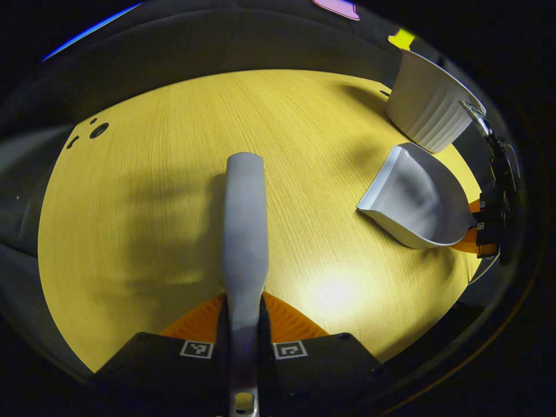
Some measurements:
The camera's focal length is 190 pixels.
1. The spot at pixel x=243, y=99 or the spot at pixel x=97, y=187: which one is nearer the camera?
spot at pixel x=97, y=187
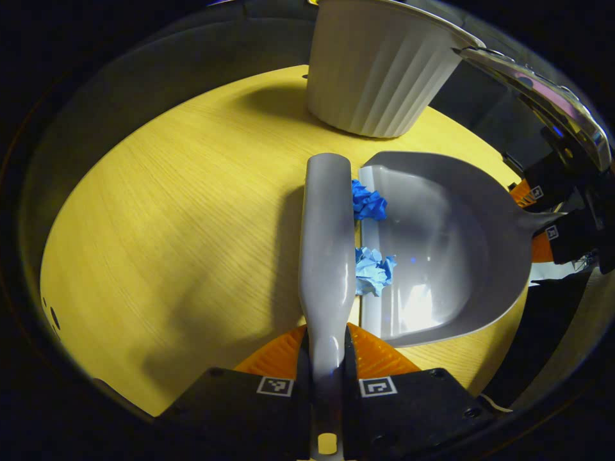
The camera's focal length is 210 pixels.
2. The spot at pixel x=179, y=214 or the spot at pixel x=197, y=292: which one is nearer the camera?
spot at pixel x=197, y=292
